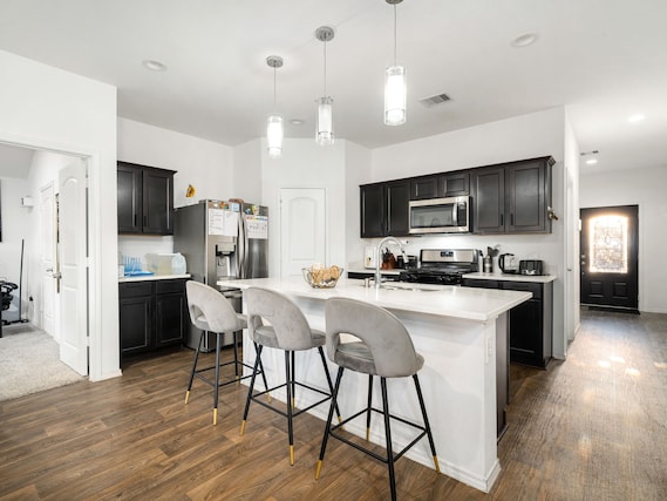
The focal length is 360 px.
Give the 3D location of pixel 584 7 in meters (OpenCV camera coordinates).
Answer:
(1.63, -1.58, 2.35)

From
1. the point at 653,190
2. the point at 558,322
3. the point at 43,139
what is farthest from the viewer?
the point at 653,190

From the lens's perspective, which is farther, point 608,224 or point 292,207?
point 608,224

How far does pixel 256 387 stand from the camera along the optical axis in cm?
313

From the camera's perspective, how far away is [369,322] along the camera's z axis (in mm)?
1678

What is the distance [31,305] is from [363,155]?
578 centimetres

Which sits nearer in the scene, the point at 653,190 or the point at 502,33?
the point at 502,33

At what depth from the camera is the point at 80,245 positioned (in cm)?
345

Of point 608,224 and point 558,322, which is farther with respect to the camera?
point 608,224

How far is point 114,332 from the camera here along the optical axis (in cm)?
347

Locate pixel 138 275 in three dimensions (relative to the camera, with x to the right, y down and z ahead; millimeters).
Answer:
(-2203, 278, 4037)

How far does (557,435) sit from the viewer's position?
239 centimetres

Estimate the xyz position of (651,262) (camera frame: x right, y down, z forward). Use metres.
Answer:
(5.96, 0.22, 6.82)

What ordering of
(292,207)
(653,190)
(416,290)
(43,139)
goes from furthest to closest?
1. (653,190)
2. (292,207)
3. (43,139)
4. (416,290)

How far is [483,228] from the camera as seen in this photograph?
438cm

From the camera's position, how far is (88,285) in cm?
340

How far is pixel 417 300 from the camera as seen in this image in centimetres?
197

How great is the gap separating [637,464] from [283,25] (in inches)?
140

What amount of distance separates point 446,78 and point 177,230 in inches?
141

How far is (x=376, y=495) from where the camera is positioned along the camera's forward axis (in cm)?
180

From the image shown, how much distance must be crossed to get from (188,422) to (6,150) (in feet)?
17.6

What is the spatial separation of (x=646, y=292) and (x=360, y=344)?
7.55m

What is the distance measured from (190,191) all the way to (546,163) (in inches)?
168
